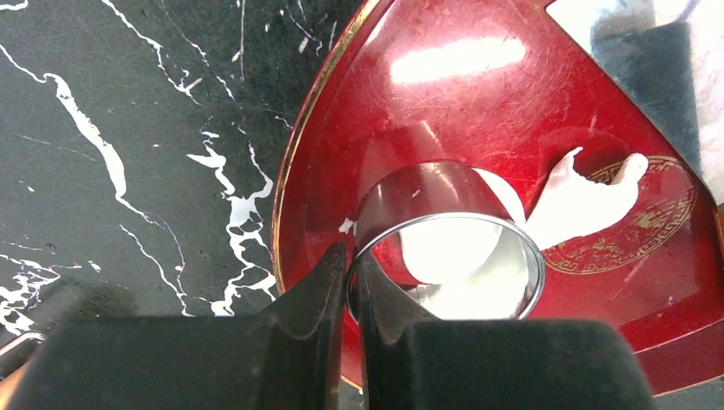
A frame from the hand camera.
Is the spot at (508, 245) out past 33 centimetres from the camera? Reply YES or NO. NO
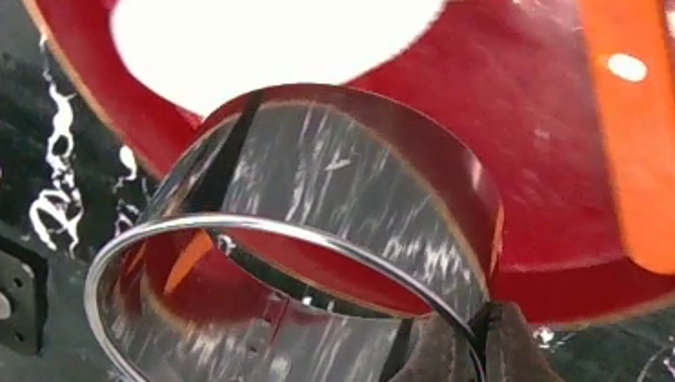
Is the spot at (86, 339) out past 19 centimetres from the camera? Reply YES or NO. YES
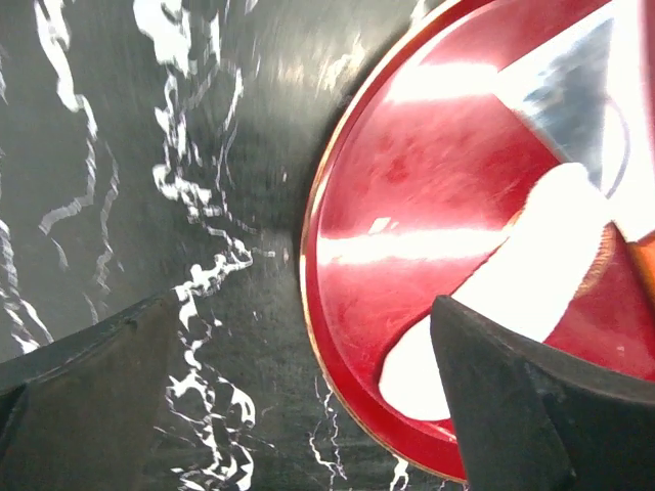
Is the spot at (346, 33) out past 10 centimetres from the camera? Reply YES or NO. YES
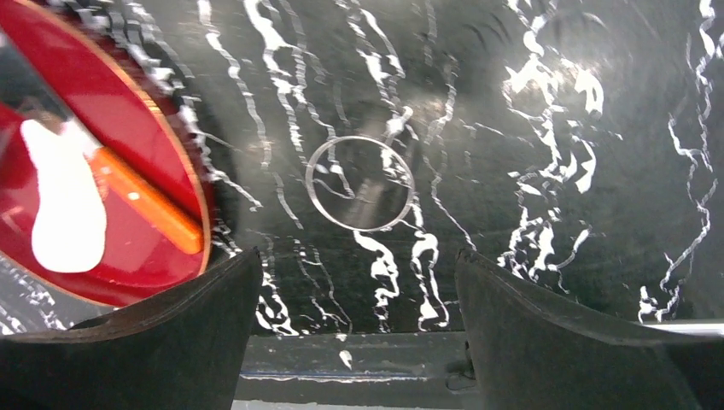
Is the spot at (702, 287) out past 20 centimetres from the camera? Reply YES or NO. YES
